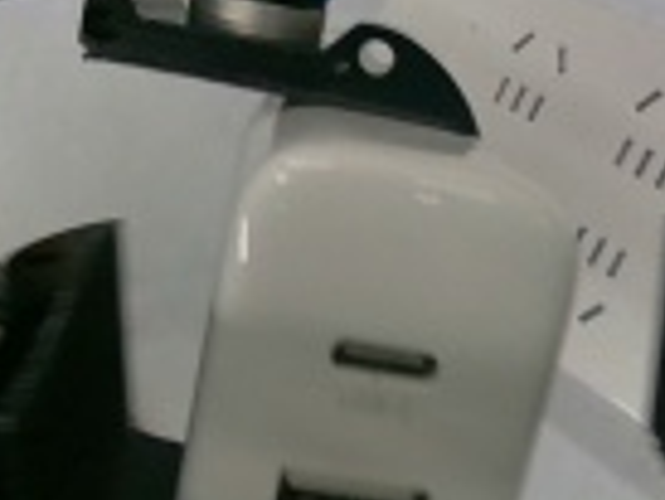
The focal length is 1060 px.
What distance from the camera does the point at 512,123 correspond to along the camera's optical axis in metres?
0.292

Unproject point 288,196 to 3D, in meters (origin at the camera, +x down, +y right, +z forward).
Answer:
(-0.003, -0.003, 0.064)

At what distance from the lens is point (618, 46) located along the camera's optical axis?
0.898ft

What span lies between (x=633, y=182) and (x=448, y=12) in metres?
0.079

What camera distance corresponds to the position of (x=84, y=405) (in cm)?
11.1

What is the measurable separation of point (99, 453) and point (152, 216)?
324 mm

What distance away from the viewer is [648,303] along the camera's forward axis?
0.261m

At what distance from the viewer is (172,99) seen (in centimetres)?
43.2

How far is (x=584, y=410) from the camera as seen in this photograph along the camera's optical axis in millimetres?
300

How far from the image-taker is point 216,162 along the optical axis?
0.410 meters

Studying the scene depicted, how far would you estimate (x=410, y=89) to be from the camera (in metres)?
0.085

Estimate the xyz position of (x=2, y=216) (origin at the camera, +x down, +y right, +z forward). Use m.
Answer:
(-0.017, -0.162, 0.510)

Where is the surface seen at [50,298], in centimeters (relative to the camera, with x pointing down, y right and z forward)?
(0.5, -3.0, 11.2)

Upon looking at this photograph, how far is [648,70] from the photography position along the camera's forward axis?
0.268m
